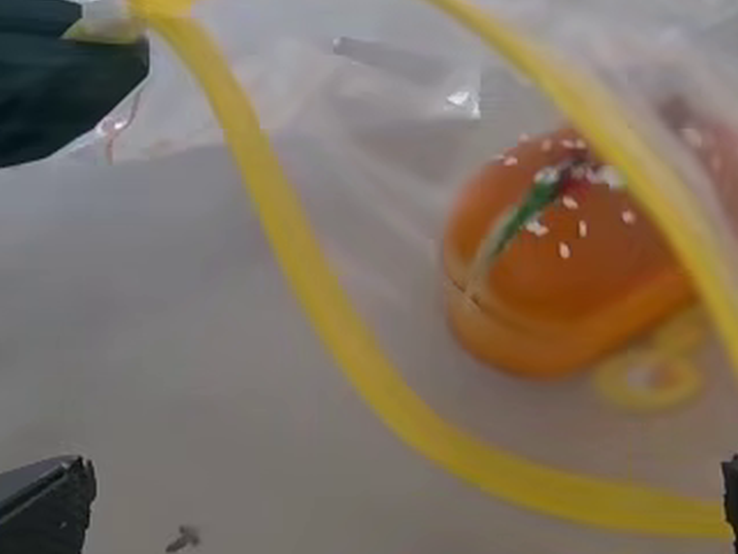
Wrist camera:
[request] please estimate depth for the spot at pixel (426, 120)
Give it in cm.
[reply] 29.3 cm
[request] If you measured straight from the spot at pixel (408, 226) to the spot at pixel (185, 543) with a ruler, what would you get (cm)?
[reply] 10.9 cm
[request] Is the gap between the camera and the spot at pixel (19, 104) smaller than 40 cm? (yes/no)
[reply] yes
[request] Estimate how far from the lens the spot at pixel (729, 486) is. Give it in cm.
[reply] 9.9 cm
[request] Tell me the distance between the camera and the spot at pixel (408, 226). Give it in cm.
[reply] 26.2 cm
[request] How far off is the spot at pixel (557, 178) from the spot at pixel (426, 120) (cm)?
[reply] 8.8 cm
